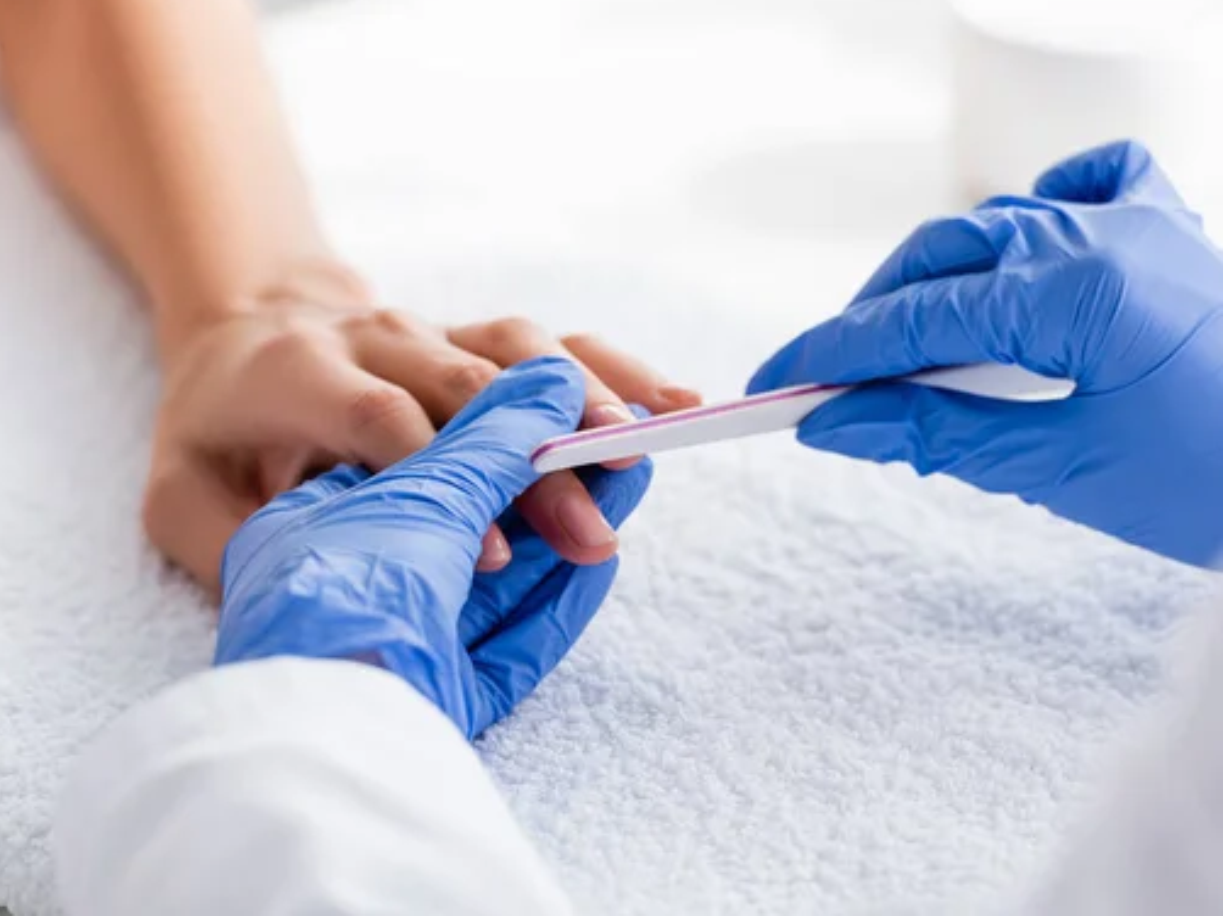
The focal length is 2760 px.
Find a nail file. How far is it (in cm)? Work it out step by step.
Location: (775, 415)
Opposite edges: (532, 459), (1068, 381)
Size in the image = sqrt((1068 - 532)^2 + (459 - 381)^2) = 542 px
Physical size: about 16.5 cm
Depth = focal length * physical size / size in the image = 2760 * 16.5 / 542 = 84.0 cm
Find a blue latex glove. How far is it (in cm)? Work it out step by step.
Location: (427, 559)
Opposite edges: (218, 651), (651, 466)
Size in the image = sqrt((651 - 218)^2 + (651 - 466)^2) = 471 px
Physical size: about 14.0 cm
Depth = focal length * physical size / size in the image = 2760 * 14.0 / 471 = 82.0 cm
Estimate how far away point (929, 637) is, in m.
0.865
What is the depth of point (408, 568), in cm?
78.4
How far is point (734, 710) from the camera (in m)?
0.841
